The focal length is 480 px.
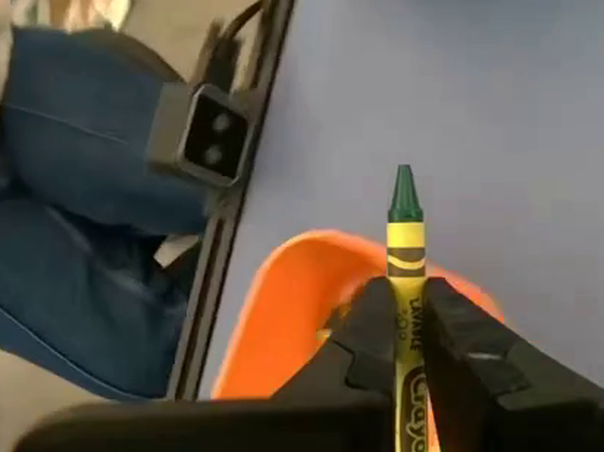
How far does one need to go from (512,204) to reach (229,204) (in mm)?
157

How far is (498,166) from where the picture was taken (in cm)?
21.6

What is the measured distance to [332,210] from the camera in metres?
0.257

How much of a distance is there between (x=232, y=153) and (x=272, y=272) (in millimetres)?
91

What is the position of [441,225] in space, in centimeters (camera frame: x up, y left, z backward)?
(0.0, -6.8, -22.6)

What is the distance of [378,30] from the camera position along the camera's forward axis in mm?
263

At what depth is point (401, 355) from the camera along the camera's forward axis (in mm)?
94

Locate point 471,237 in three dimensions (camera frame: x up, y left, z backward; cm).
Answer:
(-0.5, -8.0, -21.8)

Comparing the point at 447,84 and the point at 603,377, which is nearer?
the point at 603,377

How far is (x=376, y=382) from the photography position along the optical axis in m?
0.062

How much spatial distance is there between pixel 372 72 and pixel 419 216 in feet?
0.581

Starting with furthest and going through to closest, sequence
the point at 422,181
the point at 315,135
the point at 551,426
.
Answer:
the point at 315,135, the point at 422,181, the point at 551,426

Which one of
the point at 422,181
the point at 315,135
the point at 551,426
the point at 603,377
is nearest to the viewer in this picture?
the point at 551,426

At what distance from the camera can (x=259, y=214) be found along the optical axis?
28.1 cm

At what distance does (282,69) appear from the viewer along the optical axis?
0.955 ft

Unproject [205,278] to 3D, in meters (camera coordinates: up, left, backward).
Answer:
(-0.031, 0.056, -0.290)

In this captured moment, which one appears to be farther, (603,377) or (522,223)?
(522,223)

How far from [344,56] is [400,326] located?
21.1 centimetres

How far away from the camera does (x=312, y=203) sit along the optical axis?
0.869 feet

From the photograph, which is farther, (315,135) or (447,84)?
(315,135)

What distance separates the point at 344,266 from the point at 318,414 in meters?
0.185

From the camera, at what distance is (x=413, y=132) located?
0.241m
